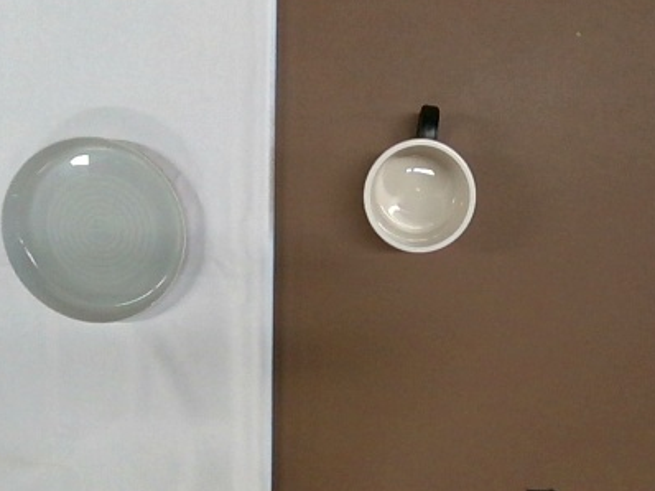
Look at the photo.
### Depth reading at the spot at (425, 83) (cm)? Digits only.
60.5

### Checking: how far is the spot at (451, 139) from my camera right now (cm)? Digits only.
60.8

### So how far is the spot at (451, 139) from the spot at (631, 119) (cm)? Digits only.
17.0

